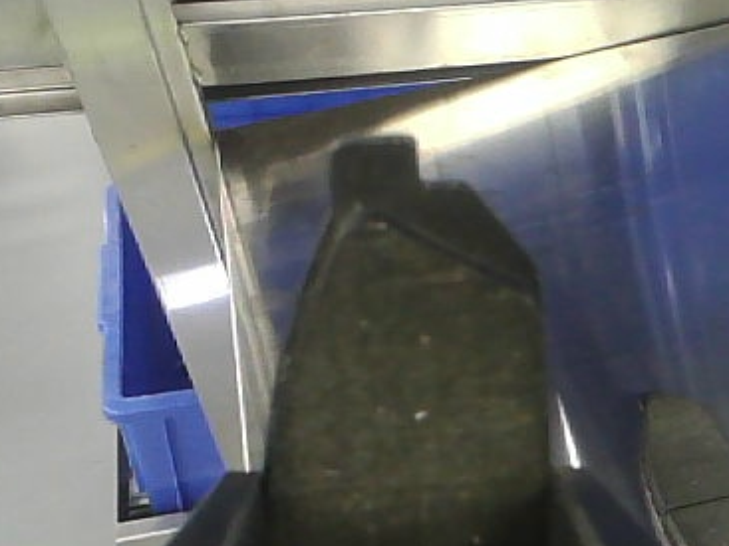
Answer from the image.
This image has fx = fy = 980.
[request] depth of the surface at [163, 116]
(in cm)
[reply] 58 cm
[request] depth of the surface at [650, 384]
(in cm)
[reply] 41 cm
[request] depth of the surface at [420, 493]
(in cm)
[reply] 12 cm
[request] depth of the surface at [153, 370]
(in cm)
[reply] 95 cm
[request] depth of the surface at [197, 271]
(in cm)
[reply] 65 cm
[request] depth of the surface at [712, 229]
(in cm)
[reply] 47 cm
